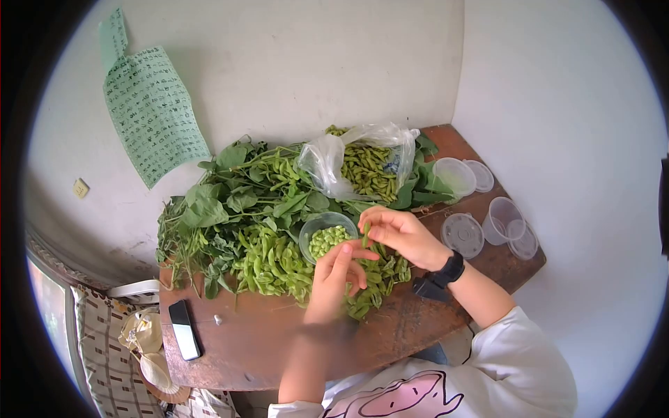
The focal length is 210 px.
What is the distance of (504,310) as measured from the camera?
28.0 cm

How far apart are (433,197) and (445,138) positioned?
1.011 feet

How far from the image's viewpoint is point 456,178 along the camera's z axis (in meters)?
0.48

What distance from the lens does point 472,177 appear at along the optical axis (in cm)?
47.1

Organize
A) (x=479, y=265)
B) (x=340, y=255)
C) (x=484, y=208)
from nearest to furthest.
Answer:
(x=340, y=255), (x=479, y=265), (x=484, y=208)

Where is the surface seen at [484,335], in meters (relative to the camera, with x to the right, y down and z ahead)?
(0.236, 0.224, 0.270)

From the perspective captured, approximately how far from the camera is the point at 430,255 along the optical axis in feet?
0.99

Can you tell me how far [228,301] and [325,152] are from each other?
40.6 cm

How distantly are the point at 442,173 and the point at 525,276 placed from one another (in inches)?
13.81

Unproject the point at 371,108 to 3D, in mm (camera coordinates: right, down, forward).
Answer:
(62, -287, 570)

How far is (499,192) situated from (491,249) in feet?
0.66

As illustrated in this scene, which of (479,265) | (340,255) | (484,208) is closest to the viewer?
(340,255)

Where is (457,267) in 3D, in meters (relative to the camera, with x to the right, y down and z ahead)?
(0.171, 0.094, 0.297)

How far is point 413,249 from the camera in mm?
302

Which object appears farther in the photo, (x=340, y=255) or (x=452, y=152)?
(x=452, y=152)

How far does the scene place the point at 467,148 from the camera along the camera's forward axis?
2.010 ft

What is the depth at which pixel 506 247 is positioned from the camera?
437 millimetres

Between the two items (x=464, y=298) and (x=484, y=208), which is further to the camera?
(x=484, y=208)

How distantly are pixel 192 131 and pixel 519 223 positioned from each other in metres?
0.90

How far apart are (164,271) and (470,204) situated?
90.3 cm

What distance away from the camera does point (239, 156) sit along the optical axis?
463mm

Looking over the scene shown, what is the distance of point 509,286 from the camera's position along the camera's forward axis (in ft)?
1.25
